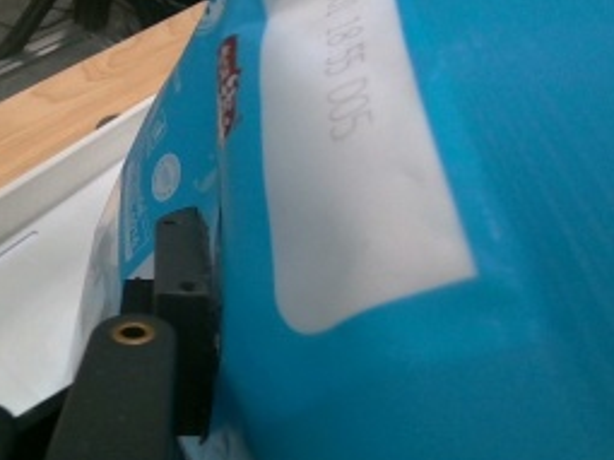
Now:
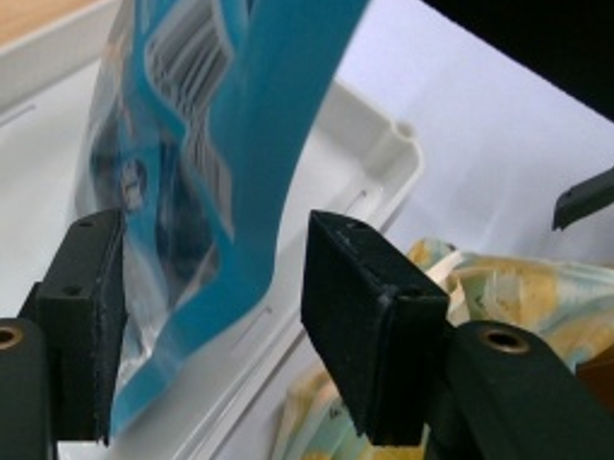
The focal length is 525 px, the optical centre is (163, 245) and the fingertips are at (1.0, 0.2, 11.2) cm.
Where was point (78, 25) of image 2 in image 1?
[78, 154]
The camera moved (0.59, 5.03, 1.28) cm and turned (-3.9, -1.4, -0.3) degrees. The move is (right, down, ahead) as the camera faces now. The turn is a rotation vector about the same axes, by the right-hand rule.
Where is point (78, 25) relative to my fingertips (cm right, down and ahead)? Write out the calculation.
In image 1: (78, 154)
Lens distortion: small
With the camera's turn undone = (78, 154) rotated by (3.9, 1.4, 0.3) degrees = (91, 117)
Shift in y = 117 - 25 = 92 px
Pixels from centre = 117 - 245 = -128 px
Depth = (focal length * move down - pixels from centre * move ahead) / shift = (525 * 5.03 - (-128) * 1.28) / 92 = (2640.75 - (-163.84)) / 92 = 2804.59 / 92 = 30.5 cm
Right of the camera ~ -5.0 cm
Down from the camera ~ -12.9 cm
From the fingertips = (right, down, depth) - fingertips = (-5.0, -12.9, 30.5) - (1.0, 0.2, 11.2) = (-6.0, -13.1, 19.3) cm
Between the fingers? no
